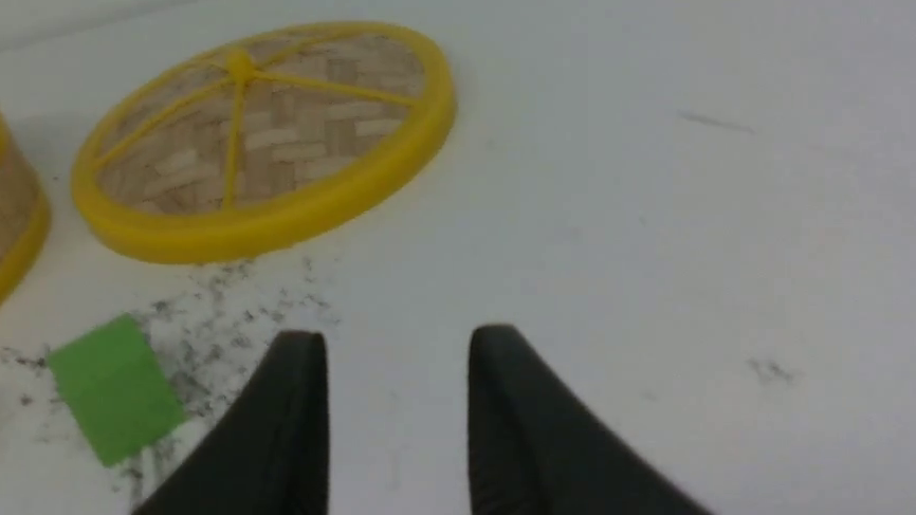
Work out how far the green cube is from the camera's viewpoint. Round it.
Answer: 35 cm
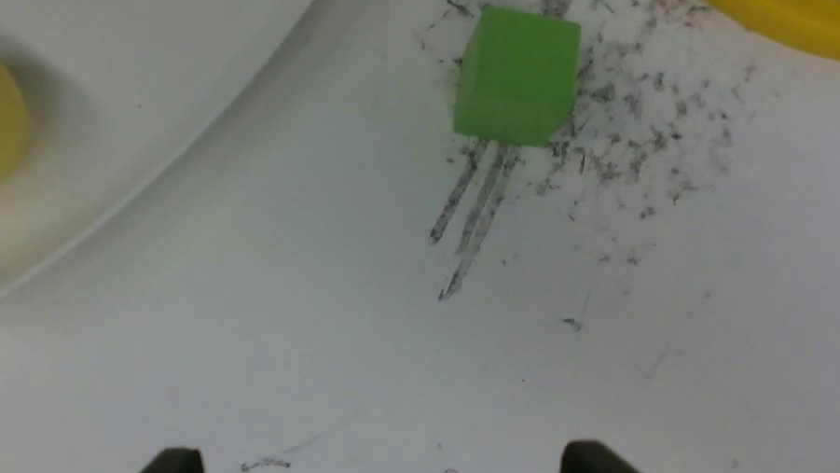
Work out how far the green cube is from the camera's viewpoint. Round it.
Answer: 29 cm
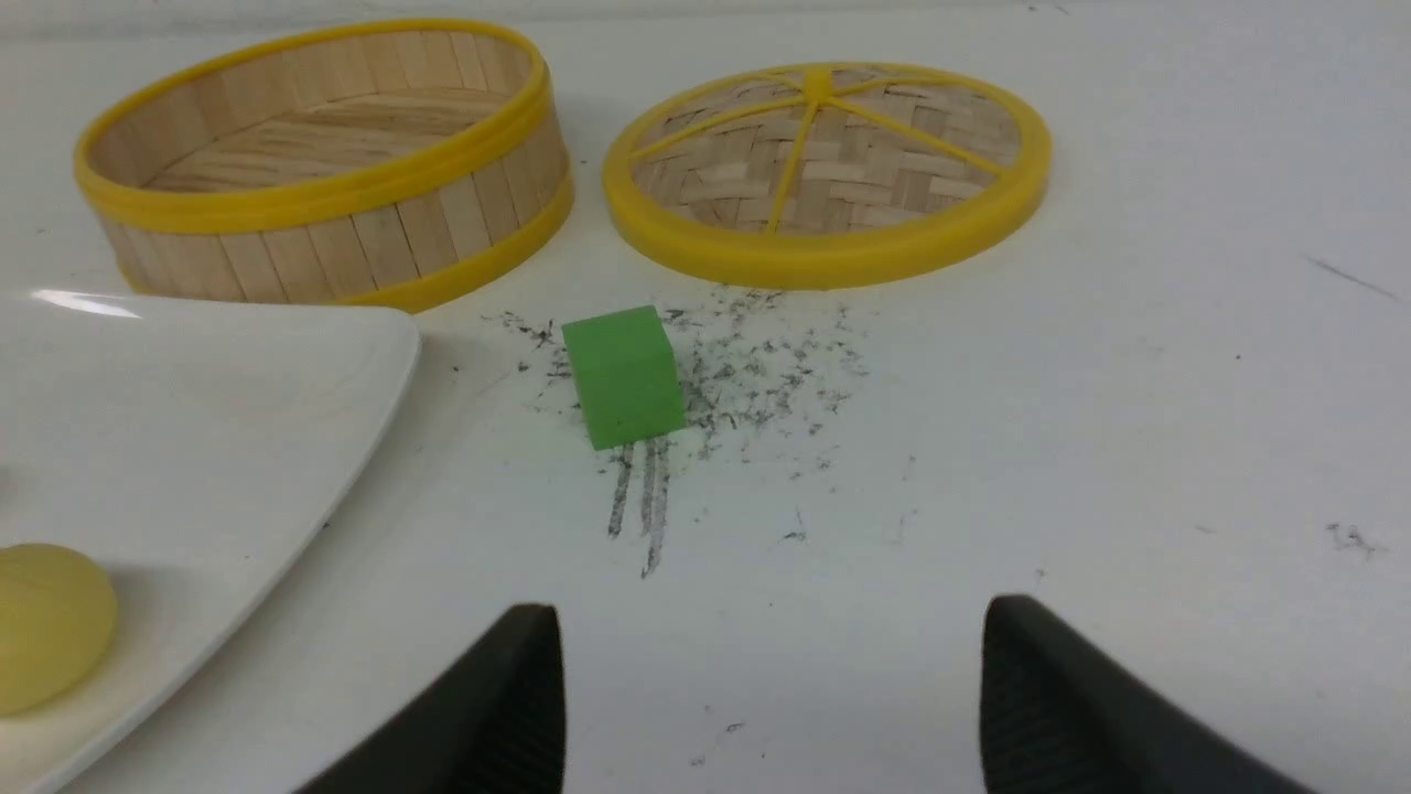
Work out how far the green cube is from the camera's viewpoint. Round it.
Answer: 35 cm
